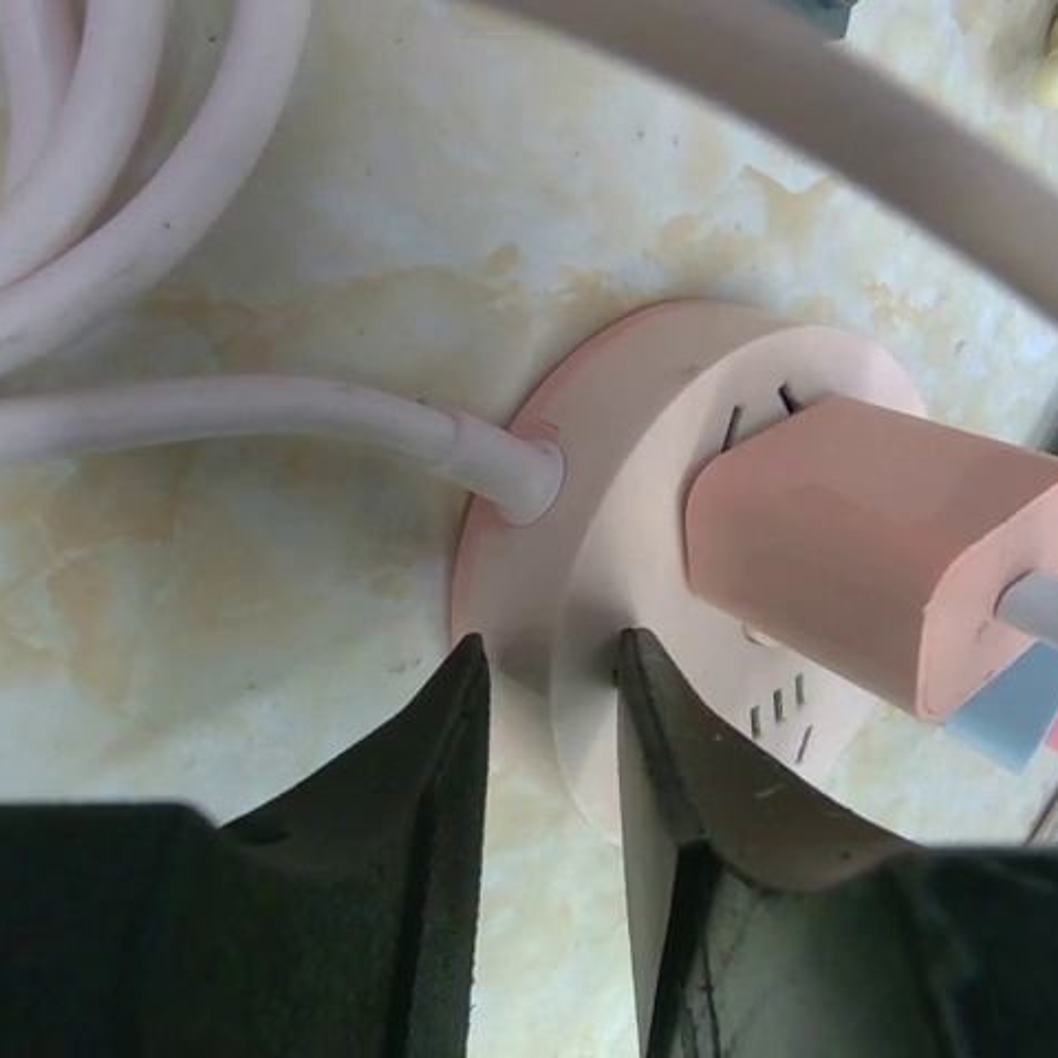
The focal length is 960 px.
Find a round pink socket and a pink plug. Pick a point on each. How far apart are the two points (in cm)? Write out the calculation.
Round pink socket: pixel (598, 552), depth ≈ 13.8 cm
Pink plug: pixel (884, 541), depth ≈ 12.0 cm
Gap in the image plane ≈ 3.5 cm
Depth gap = 13.8 − 12.0 = 1.8 cm
Total distance = √(gap in the image plane² + depth gap²) = √(3.5² + 1.8²) = 3.9 cm
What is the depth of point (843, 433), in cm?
14.2
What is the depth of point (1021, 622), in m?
0.123
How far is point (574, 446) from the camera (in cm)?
14.4
